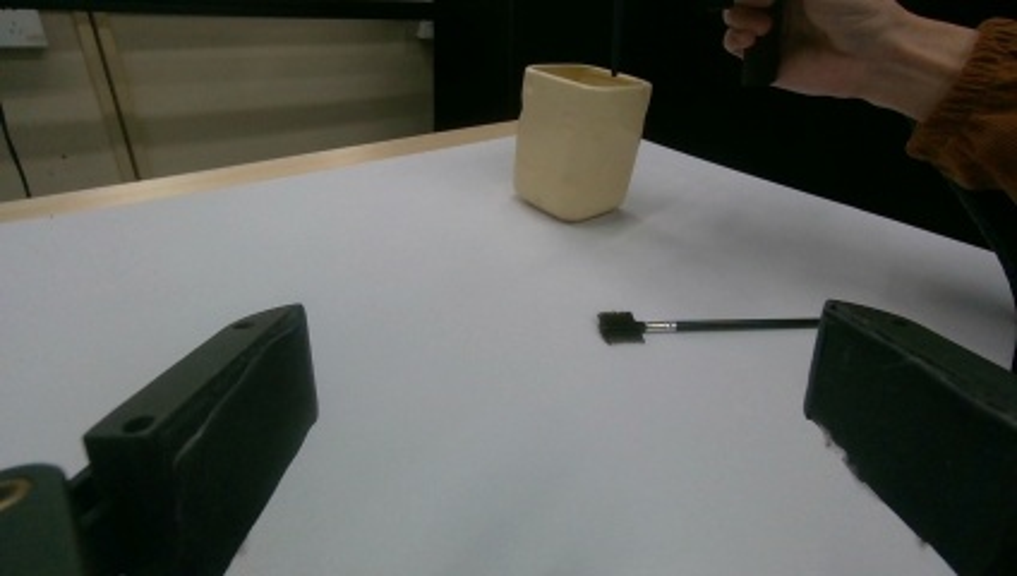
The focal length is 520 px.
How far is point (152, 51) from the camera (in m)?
1.224
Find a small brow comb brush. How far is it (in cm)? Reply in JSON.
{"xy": [622, 330], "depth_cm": 30.7}
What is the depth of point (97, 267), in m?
0.305
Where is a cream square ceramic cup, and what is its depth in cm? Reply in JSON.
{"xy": [584, 104], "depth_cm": 37.6}
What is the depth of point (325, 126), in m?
1.641
